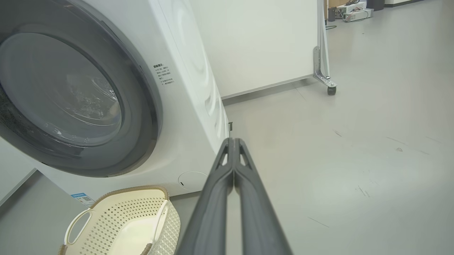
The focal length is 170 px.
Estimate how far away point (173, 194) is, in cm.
62.8
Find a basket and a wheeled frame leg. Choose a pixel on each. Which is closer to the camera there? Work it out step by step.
Basket: at (131, 227), depth ≈ 60.4 cm
Wheeled frame leg: at (319, 76), depth ≈ 101.0 cm
Comparison: 60.4 < 101.0
Closer: basket
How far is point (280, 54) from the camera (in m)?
0.944
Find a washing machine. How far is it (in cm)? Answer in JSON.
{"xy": [92, 47], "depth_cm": 32.7}
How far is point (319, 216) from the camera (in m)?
0.489
